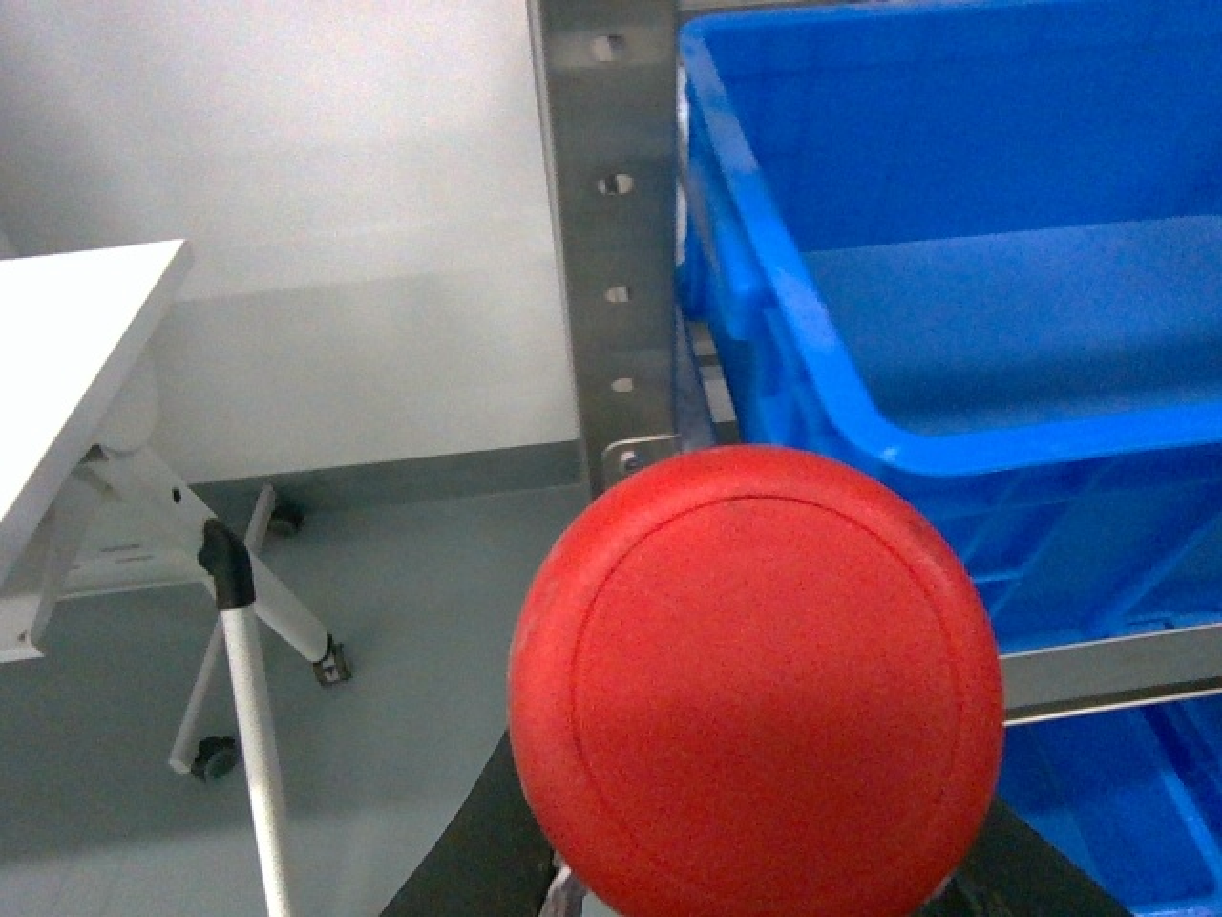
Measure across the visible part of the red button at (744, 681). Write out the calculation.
Physical size ≈ 4.1 cm
Endpoints: (508, 681), (1001, 681)
Size in the image = 1001 - 508 = 493 px
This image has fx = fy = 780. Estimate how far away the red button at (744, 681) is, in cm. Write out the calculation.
Distance from the camera = focal length * physical size / size in the image = 780 * 4.1 / 493 = 6.5 cm
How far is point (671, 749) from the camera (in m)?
0.061
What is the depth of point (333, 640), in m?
1.187
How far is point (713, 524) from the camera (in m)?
0.064
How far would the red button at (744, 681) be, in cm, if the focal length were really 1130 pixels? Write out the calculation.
Distance from the camera = focal length * physical size / size in the image = 1130 * 4.1 / 493 = 9.4 cm
